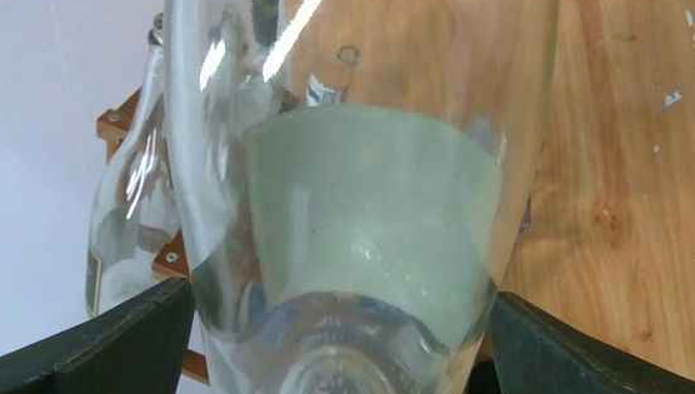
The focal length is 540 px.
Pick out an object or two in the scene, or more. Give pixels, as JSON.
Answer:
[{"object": "wine rack", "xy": [120, 123]}, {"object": "clear wine bottle", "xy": [364, 235]}]

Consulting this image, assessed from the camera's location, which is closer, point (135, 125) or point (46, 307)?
point (135, 125)

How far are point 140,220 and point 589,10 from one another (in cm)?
33.8

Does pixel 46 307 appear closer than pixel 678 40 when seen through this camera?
No

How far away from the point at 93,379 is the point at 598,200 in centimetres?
33.0

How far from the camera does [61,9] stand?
1.967ft

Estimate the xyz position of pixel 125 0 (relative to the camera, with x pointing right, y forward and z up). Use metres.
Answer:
(-0.260, 0.638, 0.229)

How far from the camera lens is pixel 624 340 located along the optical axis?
346mm

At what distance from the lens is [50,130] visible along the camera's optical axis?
0.585m

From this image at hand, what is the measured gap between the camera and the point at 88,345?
0.093m

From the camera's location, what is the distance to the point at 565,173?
1.193 feet

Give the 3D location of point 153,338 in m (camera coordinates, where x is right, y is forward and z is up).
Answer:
(-0.043, 0.116, -0.031)

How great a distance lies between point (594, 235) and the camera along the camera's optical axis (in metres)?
0.352

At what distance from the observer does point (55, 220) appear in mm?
580

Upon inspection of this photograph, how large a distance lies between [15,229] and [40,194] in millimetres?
44

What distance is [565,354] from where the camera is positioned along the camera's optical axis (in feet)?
0.319

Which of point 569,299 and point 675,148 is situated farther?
point 569,299

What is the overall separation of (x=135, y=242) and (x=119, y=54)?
0.306m
